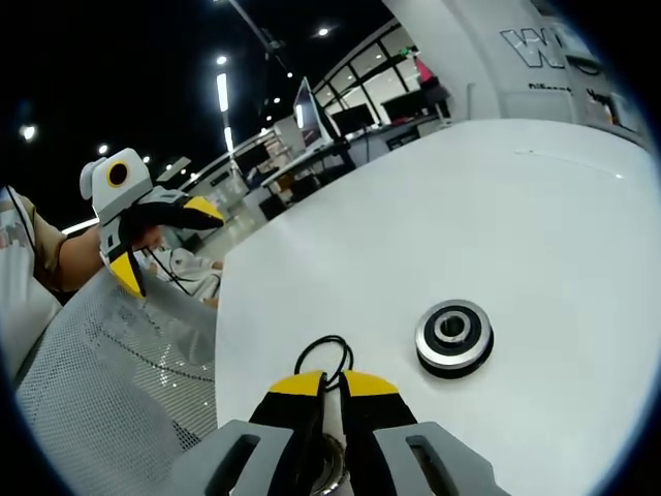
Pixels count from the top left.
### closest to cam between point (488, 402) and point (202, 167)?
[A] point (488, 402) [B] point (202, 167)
[A]

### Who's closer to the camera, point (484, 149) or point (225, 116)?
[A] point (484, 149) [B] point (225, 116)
[A]

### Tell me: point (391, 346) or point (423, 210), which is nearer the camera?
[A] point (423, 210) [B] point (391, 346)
[B]

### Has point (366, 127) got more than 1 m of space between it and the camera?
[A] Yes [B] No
[A]

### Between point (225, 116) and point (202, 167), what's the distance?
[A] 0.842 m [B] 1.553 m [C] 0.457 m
[B]

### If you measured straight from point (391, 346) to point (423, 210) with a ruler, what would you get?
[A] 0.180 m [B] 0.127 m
[A]

